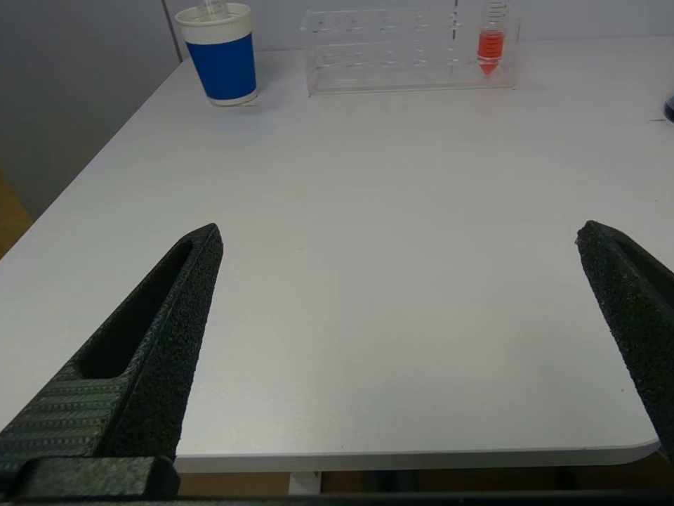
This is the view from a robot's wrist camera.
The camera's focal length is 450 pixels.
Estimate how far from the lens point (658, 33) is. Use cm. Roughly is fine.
61
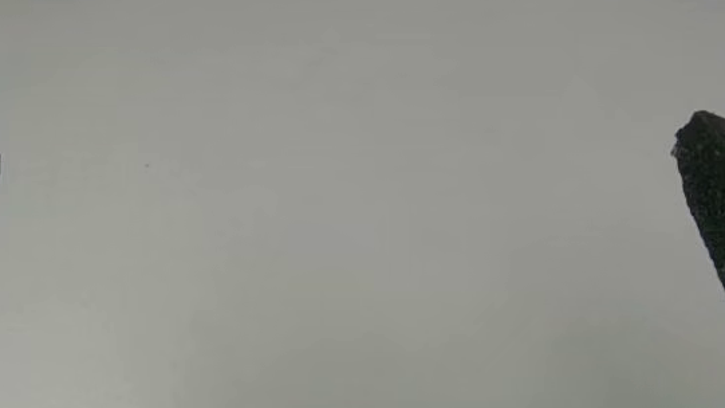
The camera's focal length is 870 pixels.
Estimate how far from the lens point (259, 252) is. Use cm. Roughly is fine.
29
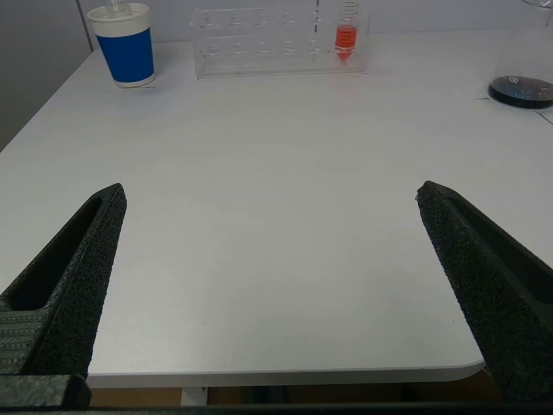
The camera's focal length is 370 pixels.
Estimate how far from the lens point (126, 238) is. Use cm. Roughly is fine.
29
